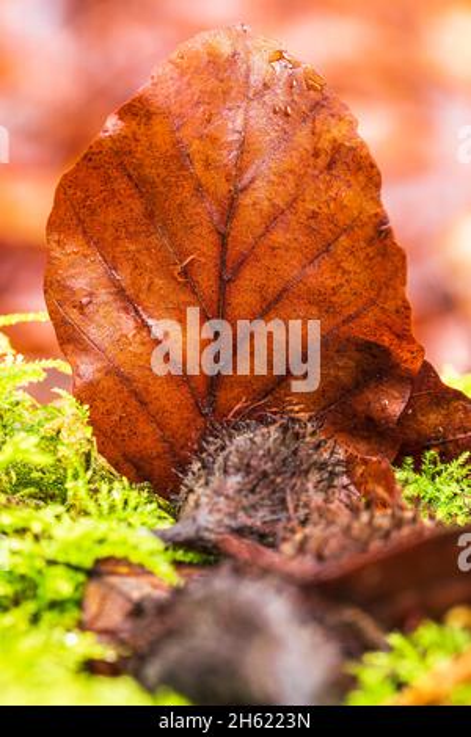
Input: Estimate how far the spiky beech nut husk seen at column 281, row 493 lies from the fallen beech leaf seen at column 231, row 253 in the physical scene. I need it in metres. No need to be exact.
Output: Straight line: 0.04 metres.
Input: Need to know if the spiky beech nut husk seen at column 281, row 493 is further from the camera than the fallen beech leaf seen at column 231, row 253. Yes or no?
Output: no
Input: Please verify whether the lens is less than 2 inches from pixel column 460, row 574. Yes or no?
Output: no
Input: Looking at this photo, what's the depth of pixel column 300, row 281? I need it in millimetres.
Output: About 167 millimetres.
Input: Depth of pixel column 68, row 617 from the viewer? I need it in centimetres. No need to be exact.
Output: Close to 13 centimetres.
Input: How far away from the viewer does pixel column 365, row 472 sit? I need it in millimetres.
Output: It's about 159 millimetres away.
